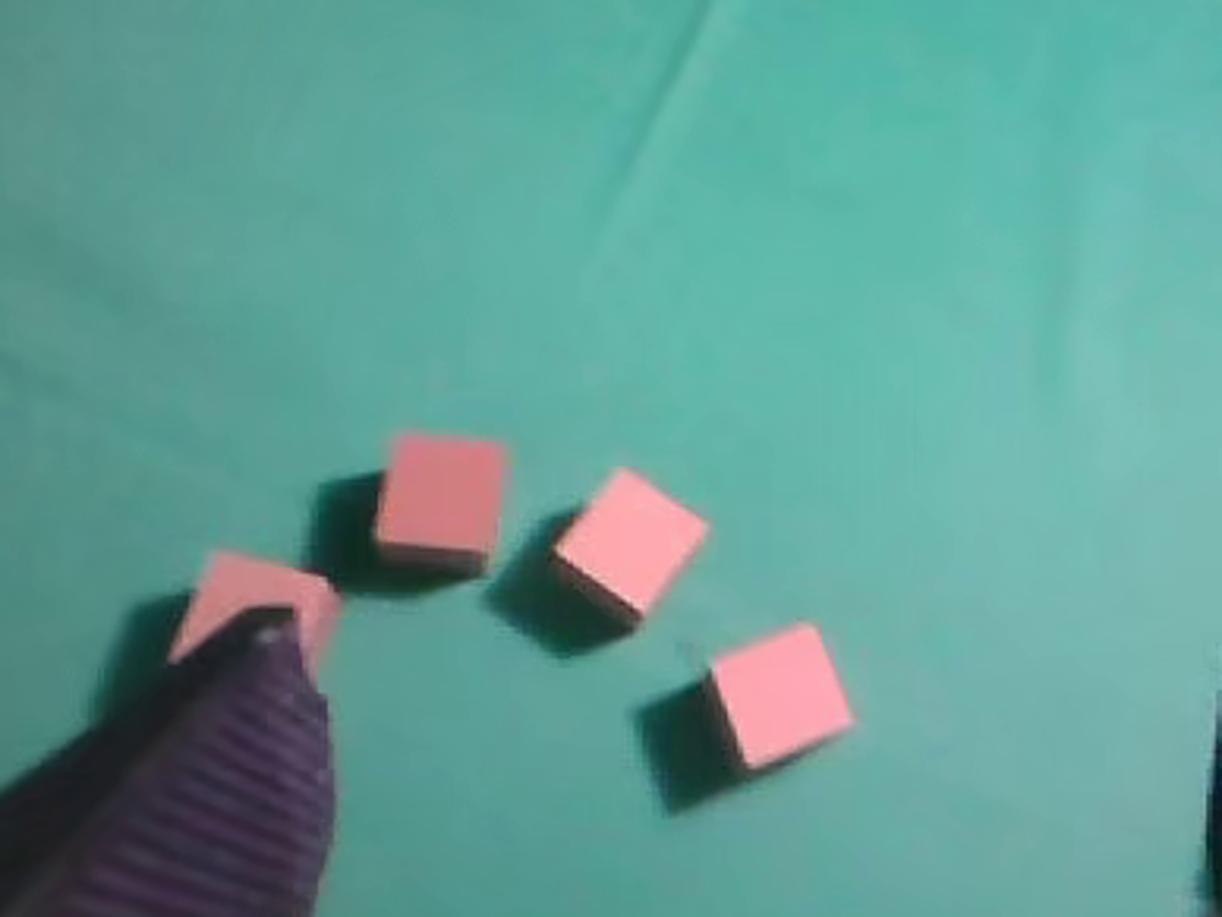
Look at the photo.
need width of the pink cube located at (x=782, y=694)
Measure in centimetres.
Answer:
I'd put it at 3.1 centimetres.
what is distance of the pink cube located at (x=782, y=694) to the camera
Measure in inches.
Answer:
I'd estimate 15.8 inches.
